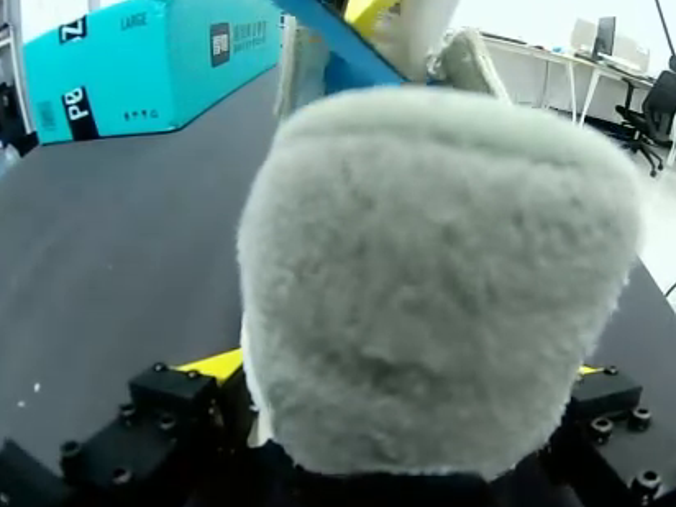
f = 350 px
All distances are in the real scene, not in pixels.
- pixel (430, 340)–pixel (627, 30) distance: 4.04 metres.
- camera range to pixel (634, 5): 1.75 metres.
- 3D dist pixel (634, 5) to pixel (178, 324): 4.15 metres.
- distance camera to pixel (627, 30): 1.95 metres.
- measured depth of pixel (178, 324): 0.15 metres.
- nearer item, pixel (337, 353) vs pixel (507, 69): Pixel (337, 353).
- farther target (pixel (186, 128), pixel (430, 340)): Pixel (186, 128).
